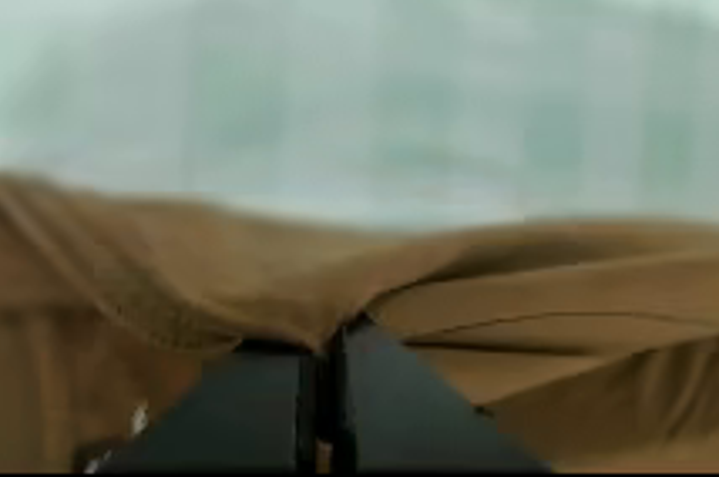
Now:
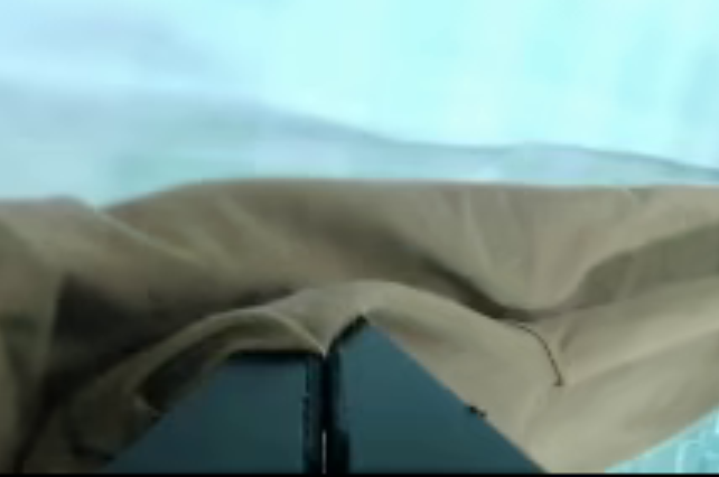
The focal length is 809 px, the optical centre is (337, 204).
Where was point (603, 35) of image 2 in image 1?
[622, 114]
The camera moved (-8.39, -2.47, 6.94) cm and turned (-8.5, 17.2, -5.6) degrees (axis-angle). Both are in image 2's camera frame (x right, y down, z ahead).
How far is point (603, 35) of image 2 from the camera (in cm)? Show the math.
Match in image 1: (622, 114)
Lens distortion: small
With the camera's turn undone = (622, 114) rotated by (8.5, -17.2, 5.6) degrees = (385, 14)
Shift in x = 385 - 603 = -218 px
Pixels from centre = 385 - 337 = 48 px
Depth = (focal length · move right - pixels from centre · move ahead) / shift = (809 · (-8.39) - 48 · 6.94) / (-218) = (-6787.51 - 333.12) / (-218) = -7120.63 / (-218) = 32.7 cm
